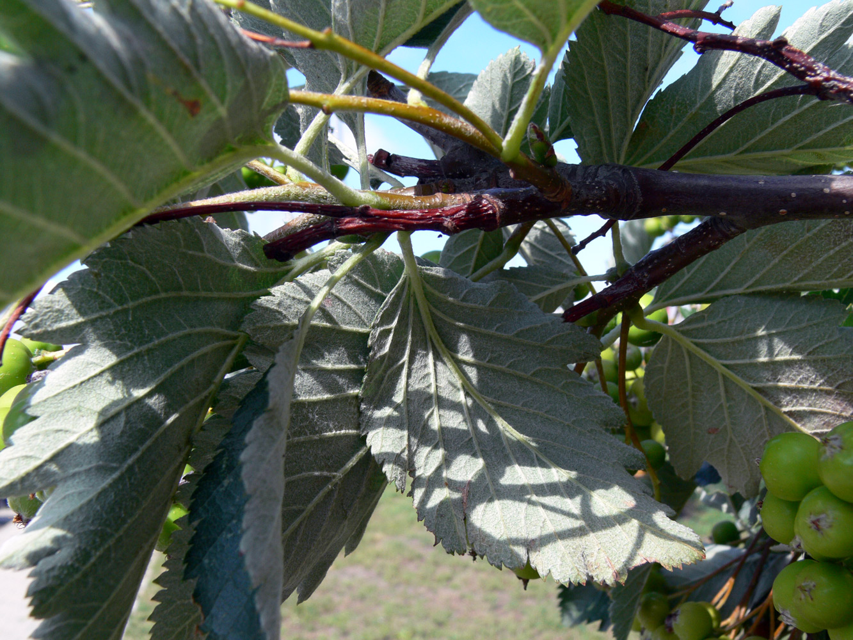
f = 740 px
the unripe fruit located at (788, 596) max extent (cm) = 1.2
the leaf underside located at (507, 434)_width (cm) = 4.6
the dark purple branch located at (657, 269) breadth (cm) = 0.7
the serrated leaf located at (317, 425) distance from viewpoint (cm) = 13.6
the green berry located at (791, 465) measured width (cm) = 1.3
distance the leaf underside located at (507, 434) to the serrated leaf located at (317, 425) (cm) = 3.6
